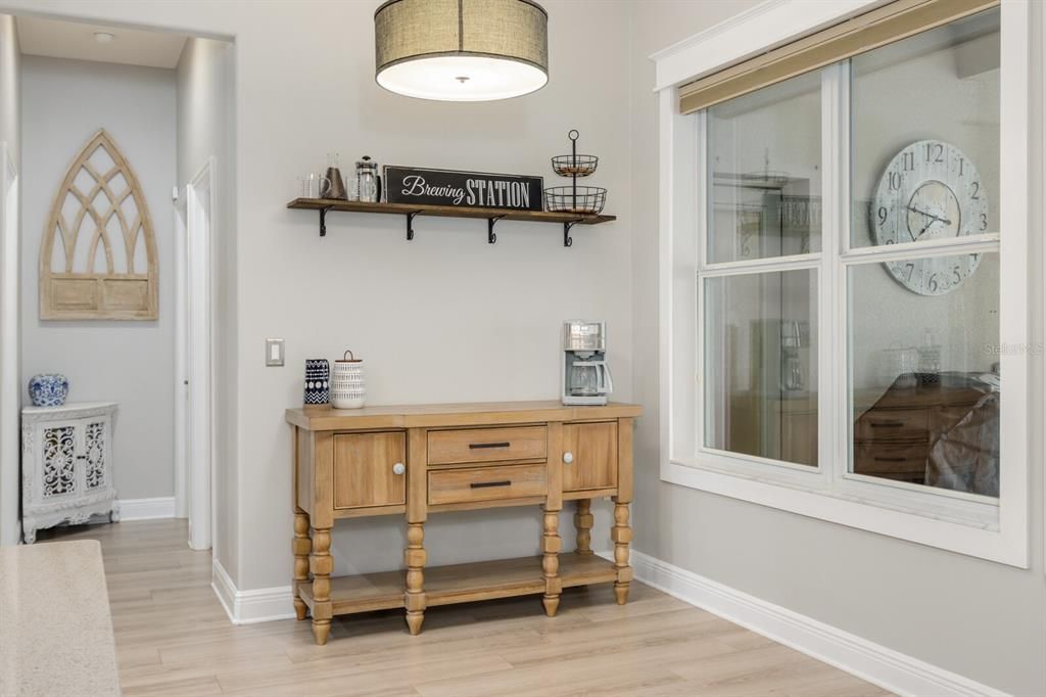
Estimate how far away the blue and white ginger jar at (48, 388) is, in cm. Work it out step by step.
Opposite edges: (27, 390), (69, 390)
Real size ≈ 24.8 cm
Apparent size = 69 - 27 = 42 px
Focal length ≈ 950 px
Depth = focal length × real size / apparent size = 950 × 24.8 / 42 = 561.0 cm
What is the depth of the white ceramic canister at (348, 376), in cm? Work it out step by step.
Opposite edges: (348, 350), (348, 409)
Real size ≈ 23.7 cm
Apparent size = 409 - 350 = 59 px
Depth = focal length × real size / apparent size = 950 × 23.7 / 59 = 381.6 cm
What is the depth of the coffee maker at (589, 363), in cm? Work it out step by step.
Opposite edges: (585, 321), (585, 405)
Real size ≈ 36.2 cm
Apparent size = 405 - 321 = 84 px
Depth = focal length × real size / apparent size = 950 × 36.2 / 84 = 409.4 cm
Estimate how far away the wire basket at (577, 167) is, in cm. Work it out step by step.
Opposite edges: (551, 165), (598, 165)
Real size ≈ 21.4 cm
Apparent size = 598 - 551 = 47 px
Depth = focal length × real size / apparent size = 950 × 21.4 / 47 = 432.6 cm
